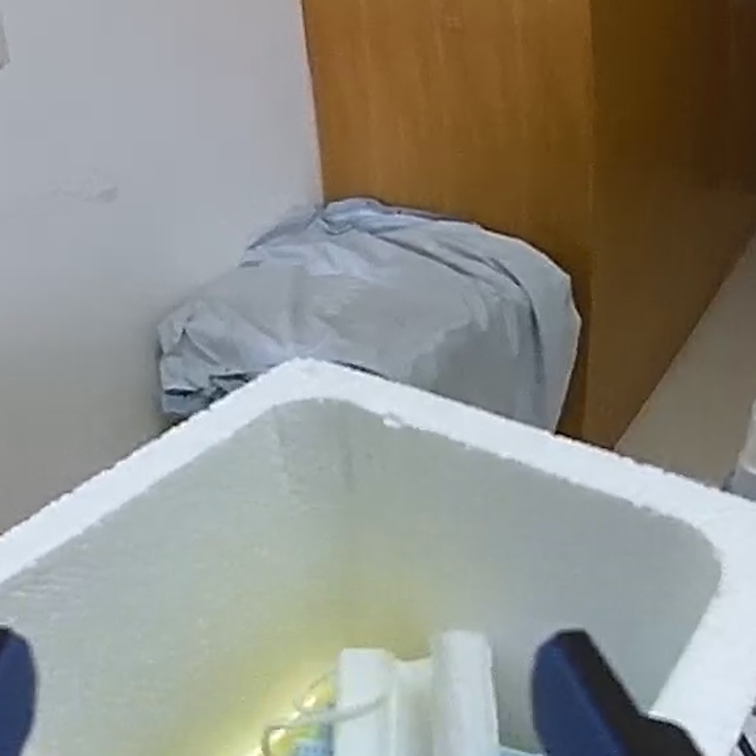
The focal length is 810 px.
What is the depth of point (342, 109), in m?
1.51
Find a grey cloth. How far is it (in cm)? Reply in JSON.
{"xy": [459, 310], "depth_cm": 122.3}
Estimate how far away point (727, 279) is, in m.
2.43
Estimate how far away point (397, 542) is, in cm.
26.2
